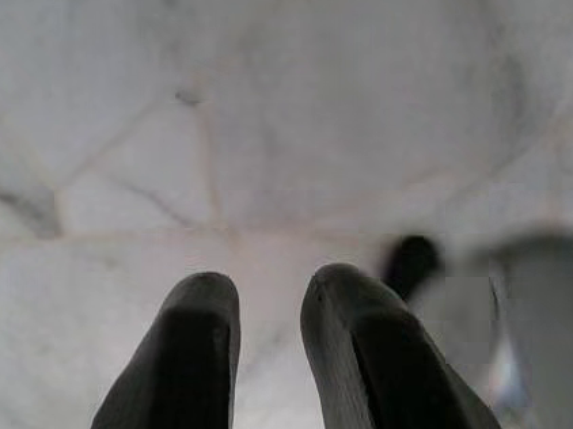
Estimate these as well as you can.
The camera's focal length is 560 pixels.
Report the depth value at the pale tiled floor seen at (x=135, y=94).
66.0 cm
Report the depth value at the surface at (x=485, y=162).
64.5 cm
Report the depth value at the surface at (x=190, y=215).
65.7 cm
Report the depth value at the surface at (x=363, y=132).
64.9 cm
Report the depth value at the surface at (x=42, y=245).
66.7 cm
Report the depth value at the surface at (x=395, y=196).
64.6 cm
